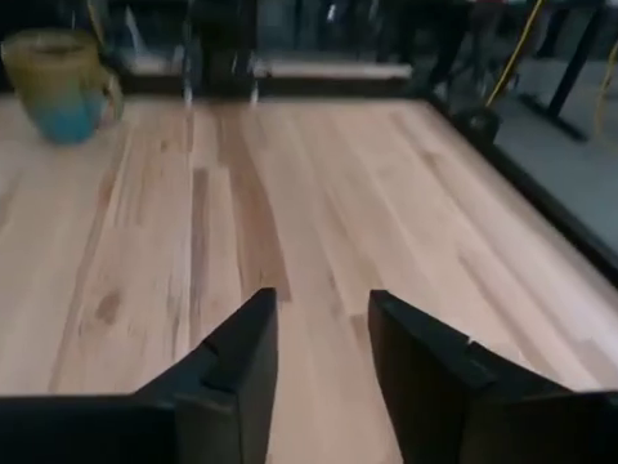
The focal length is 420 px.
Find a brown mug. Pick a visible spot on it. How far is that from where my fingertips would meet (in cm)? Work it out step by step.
Where the fingertips would meet: at (330, 304), depth ≈ 10.9 cm
Brown mug: at (65, 80), depth ≈ 46.1 cm
Ahead = object depth - fingertip depth = 46.1 - 10.9 = 35.2 cm
Right of the fingertips ≈ -26.1 cm
Down from the fingertips ≈ -18.9 cm
Distance = sqrt(ahead^2 + right^2 + down^2) = sqrt(35.2^2 + (-26.1)^2 + (-18.9)^2) = 47.7 cm
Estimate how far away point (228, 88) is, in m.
0.686
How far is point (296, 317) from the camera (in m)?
0.345
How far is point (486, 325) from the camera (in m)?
0.355
